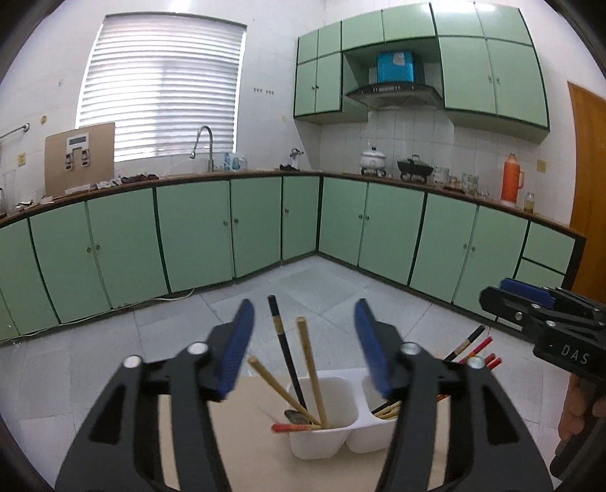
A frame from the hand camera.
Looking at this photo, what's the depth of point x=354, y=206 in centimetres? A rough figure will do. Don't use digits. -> One hundred seventy-nine centimetres
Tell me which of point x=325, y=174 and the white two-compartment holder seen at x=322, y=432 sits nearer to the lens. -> The white two-compartment holder seen at x=322, y=432
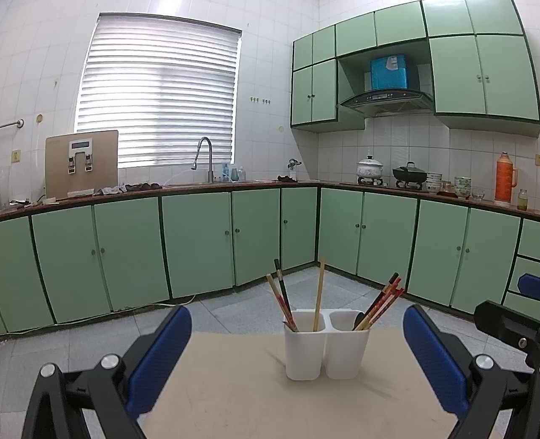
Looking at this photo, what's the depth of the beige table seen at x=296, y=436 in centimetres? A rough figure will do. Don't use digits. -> Twenty-eight centimetres
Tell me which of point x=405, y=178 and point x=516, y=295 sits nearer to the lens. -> Point x=516, y=295
